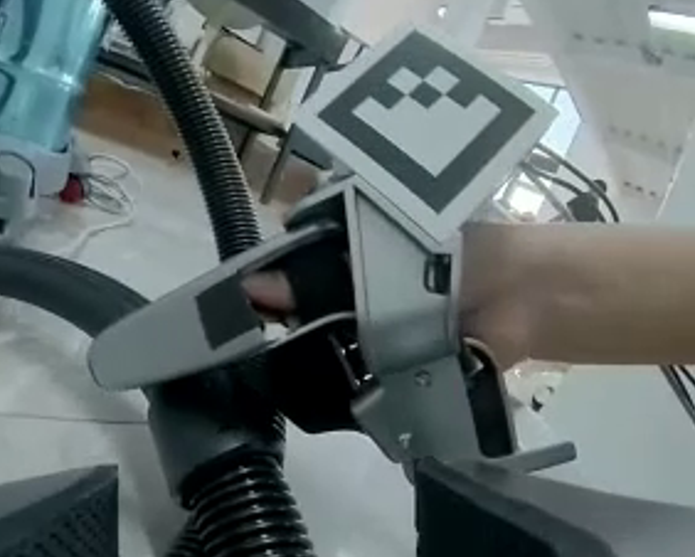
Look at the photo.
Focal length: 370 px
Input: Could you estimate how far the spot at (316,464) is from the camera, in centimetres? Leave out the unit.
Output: 25.7
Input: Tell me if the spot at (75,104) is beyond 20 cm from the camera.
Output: yes
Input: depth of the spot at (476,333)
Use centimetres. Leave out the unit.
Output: 13.7
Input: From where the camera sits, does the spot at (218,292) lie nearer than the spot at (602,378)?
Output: yes
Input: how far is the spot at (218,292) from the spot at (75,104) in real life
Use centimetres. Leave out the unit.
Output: 39.8
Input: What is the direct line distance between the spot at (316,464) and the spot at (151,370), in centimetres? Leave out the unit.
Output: 17.6
